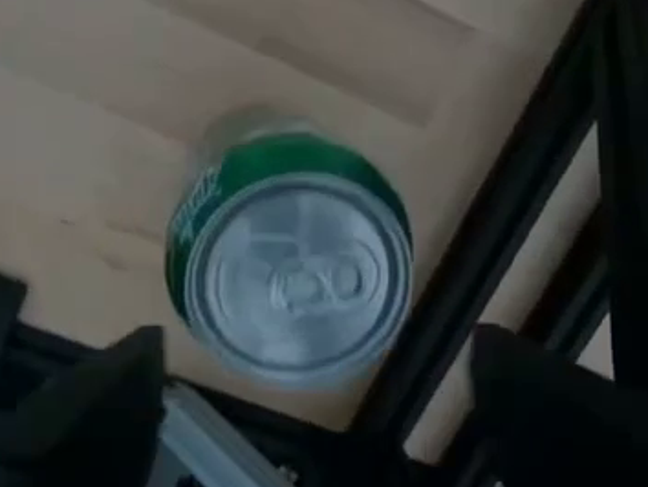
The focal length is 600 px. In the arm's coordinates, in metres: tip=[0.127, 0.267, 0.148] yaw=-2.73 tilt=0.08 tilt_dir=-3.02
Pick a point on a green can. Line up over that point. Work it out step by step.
Green can: pixel (295, 259)
Going straight down, the gripper lands at: (292, 270)
Gap right in the image ≈ 0.000 m
Gap up in the image ≈ 0.003 m
Image right, in the arm's axes = (cos(yaw), sin(yaw)) = (cos(-2.73), sin(-2.73)) = (-0.916, -0.400)
Image up, in the arm's axes = (-sin(yaw), cos(yaw)) = (0.400, -0.916)
Move = gap right × image right + gap up × image up = 0.000 × (-0.916, -0.400) + 0.003 × (0.400, -0.916) = (0.001, -0.003) m
Target = tip + move = (0.127, 0.267) + (0.001, -0.003) = (0.128, 0.264) m
Length of the move = √(0.001² + (-0.003)²) = 0.003 m
Lined up before the move (within 0.02 m)? 0.003 < 0.02, so yes
